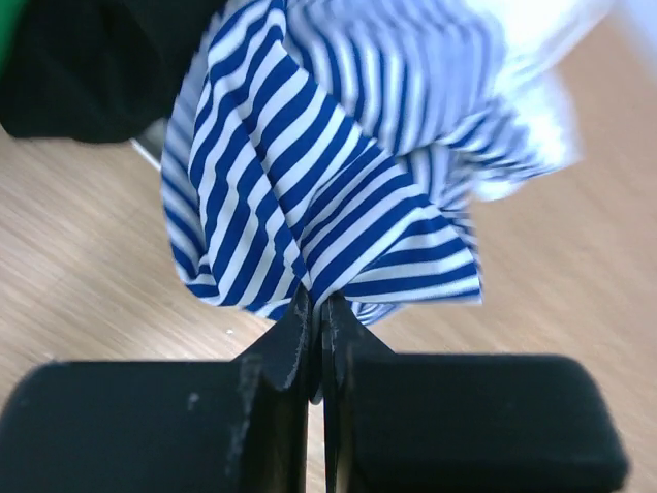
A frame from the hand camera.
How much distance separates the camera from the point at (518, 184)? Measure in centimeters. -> 32.3
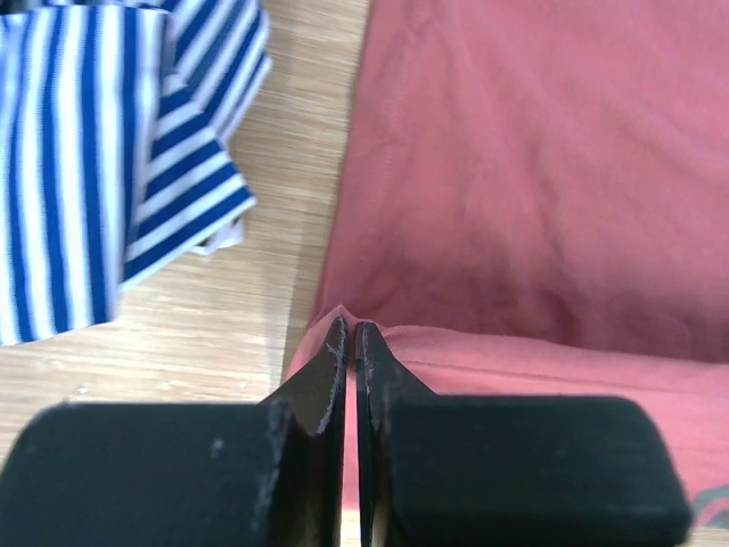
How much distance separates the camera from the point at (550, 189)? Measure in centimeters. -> 23.4
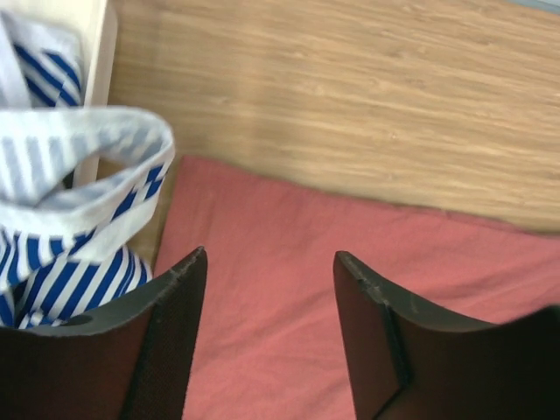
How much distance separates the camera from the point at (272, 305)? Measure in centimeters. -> 24.9
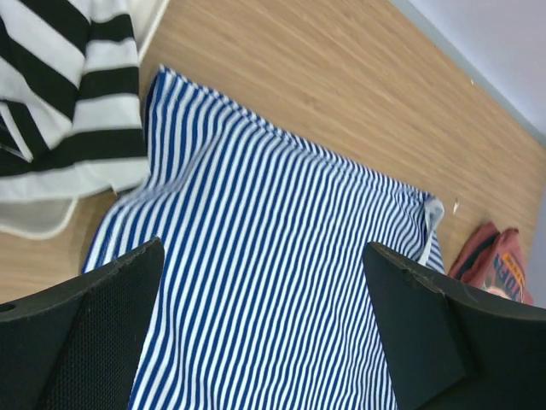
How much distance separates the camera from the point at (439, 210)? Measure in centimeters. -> 47.3
